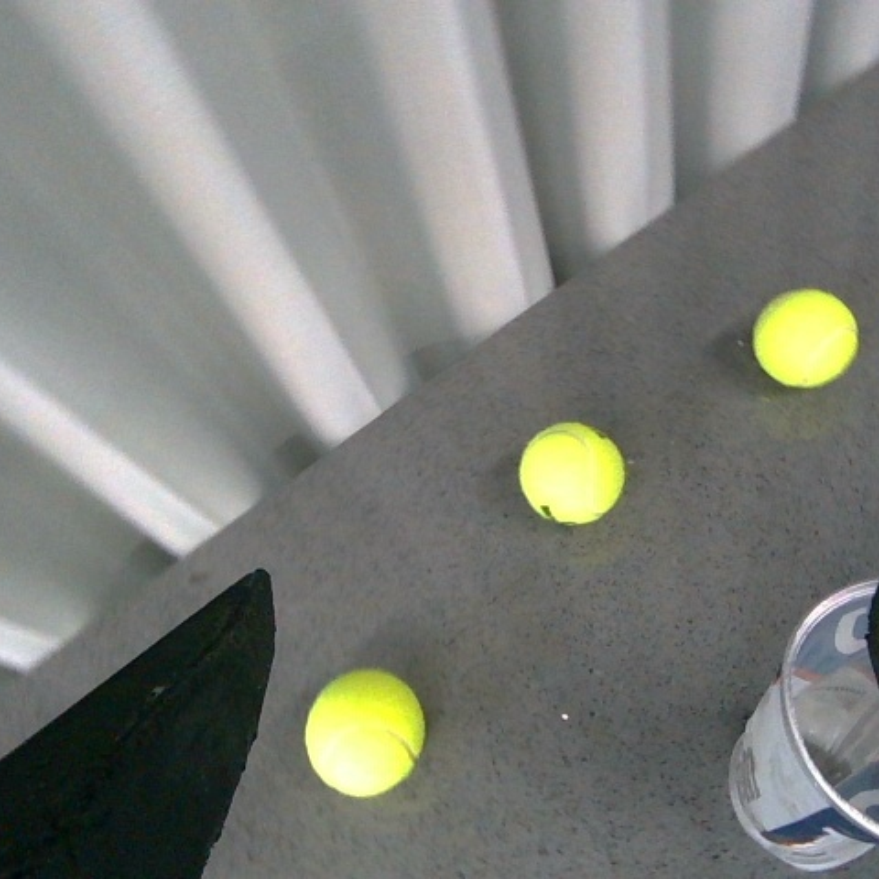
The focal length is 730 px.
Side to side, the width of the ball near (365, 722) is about 6.4 centimeters.
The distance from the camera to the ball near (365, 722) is 39.9 centimeters.
